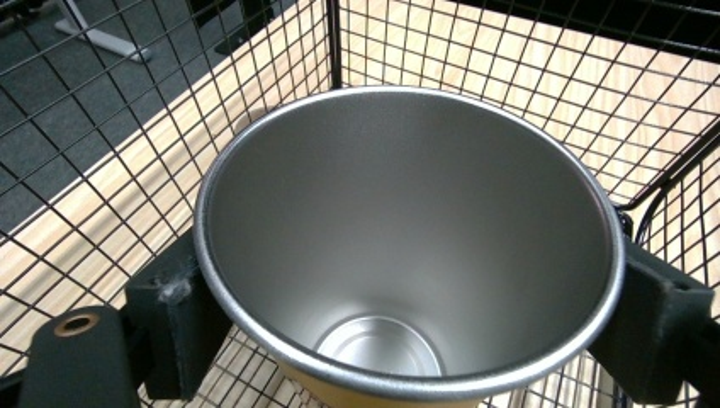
Which object lies further away from the lens, the spot at (262,124) or the spot at (343,216)?
[1] the spot at (343,216)
[2] the spot at (262,124)
1
Which object lies further away from the lens, the spot at (75,62) or the spot at (367,186)?
[1] the spot at (75,62)
[2] the spot at (367,186)
1
Which object lies further away from the lens, the spot at (634,155) or the spot at (410,272)?
[1] the spot at (634,155)
[2] the spot at (410,272)
1
The spot at (506,203) is how far from the camera?
[1] 2.5 cm
[2] 1.3 cm
[3] 9.5 cm
[4] 4.8 cm
3
Using depth, how far is the spot at (634,155) from the spot at (343,216)?
[1] 53.9 cm
[2] 26.9 cm
[3] 108.0 cm
[4] 216.4 cm
2
